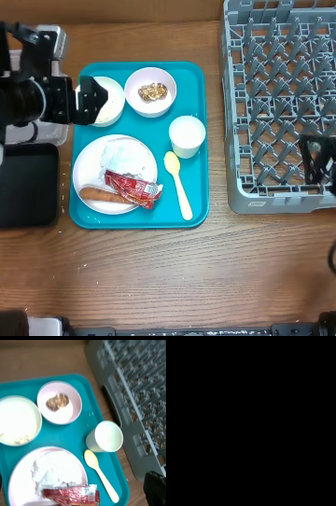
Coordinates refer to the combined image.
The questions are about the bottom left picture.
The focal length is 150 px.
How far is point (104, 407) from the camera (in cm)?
49.3
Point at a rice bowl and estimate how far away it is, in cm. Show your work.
Pixel: (14, 420)
Opposite edges: (0, 399), (28, 442)
Size in the image = sqrt((28 - 0)^2 + (442 - 399)^2) = 51 px
True size: about 12.1 cm
Depth = focal length * true size / size in the image = 150 * 12.1 / 51 = 35.6 cm
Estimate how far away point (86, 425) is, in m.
0.450
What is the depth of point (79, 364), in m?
0.518
